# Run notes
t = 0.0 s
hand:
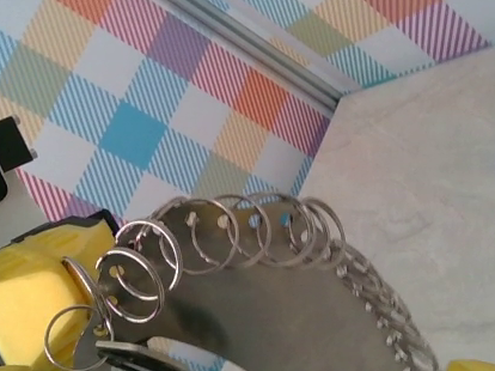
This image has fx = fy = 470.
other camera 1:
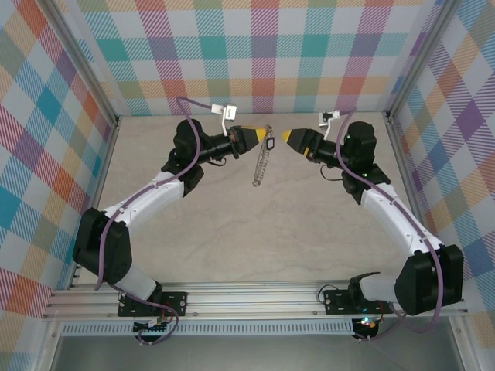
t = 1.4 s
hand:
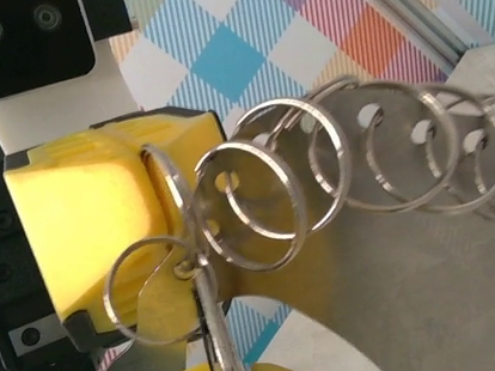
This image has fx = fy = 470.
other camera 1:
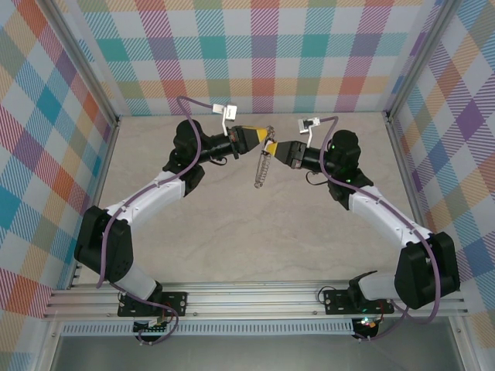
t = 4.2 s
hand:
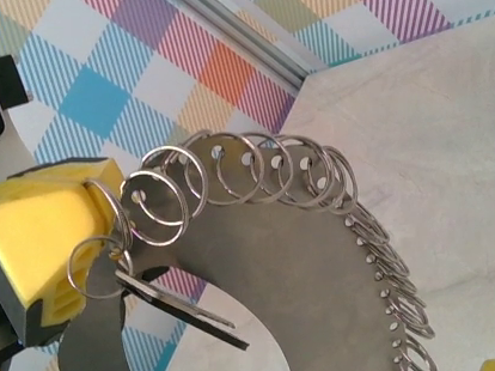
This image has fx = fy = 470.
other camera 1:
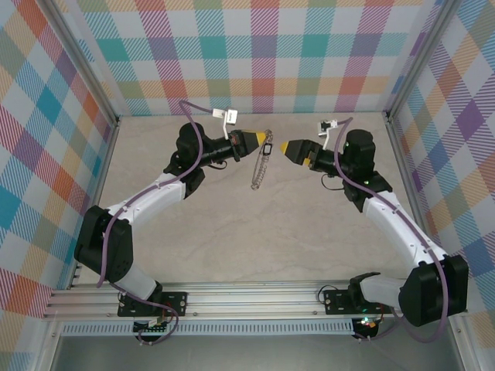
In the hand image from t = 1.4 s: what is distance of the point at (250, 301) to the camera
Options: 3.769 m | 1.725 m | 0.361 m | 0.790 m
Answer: 0.790 m
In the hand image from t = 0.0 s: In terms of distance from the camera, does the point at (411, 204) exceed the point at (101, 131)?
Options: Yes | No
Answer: No
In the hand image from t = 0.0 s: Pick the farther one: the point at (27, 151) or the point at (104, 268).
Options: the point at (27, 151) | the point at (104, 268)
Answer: the point at (27, 151)
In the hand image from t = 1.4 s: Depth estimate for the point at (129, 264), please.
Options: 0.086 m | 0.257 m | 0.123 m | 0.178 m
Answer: 0.086 m
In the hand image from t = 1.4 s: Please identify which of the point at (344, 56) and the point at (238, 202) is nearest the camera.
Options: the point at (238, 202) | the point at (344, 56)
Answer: the point at (238, 202)
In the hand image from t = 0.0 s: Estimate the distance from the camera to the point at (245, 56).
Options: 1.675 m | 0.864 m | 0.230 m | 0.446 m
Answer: 0.864 m
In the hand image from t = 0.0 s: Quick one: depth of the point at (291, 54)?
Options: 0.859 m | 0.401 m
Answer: 0.859 m
